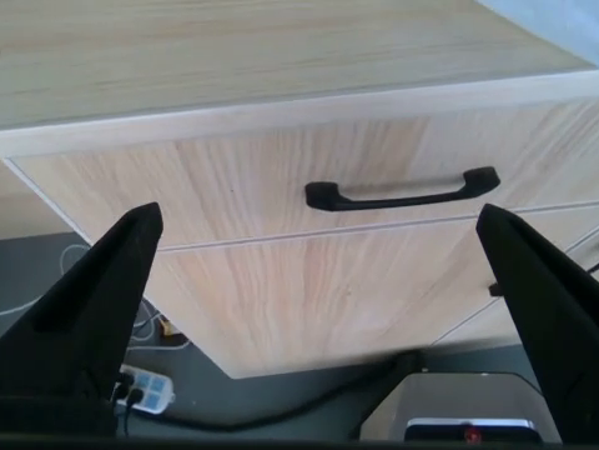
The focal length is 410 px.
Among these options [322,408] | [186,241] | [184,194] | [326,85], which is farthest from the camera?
[322,408]

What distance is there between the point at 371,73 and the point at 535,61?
83mm

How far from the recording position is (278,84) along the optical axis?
0.629 ft

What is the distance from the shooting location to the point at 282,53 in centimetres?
20.1

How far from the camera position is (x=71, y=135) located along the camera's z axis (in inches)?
7.37

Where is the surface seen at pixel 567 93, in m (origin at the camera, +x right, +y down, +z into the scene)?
(0.140, -0.069, 0.218)

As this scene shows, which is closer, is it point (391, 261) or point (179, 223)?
point (179, 223)

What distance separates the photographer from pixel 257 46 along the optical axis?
7.98 inches

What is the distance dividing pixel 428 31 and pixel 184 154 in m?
0.139

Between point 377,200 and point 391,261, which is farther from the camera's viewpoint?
point 391,261

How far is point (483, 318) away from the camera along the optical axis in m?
0.697

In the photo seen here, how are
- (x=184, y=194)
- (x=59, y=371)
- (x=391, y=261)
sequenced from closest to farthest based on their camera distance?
1. (x=59, y=371)
2. (x=184, y=194)
3. (x=391, y=261)

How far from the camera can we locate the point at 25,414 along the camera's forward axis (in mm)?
62

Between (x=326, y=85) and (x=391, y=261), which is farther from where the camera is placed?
(x=391, y=261)

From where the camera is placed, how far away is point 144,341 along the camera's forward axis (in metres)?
0.988

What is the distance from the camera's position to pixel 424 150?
0.808ft

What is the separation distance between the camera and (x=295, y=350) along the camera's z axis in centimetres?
72.3

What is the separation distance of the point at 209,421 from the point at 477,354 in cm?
66.4

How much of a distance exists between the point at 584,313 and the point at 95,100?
0.195 metres

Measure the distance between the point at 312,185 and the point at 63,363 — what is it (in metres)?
0.200

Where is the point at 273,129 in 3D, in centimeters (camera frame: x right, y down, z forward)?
(-1.3, -4.8, 20.6)

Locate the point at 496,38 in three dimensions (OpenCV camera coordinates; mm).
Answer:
(99, -94, 210)

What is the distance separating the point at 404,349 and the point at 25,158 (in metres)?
0.817
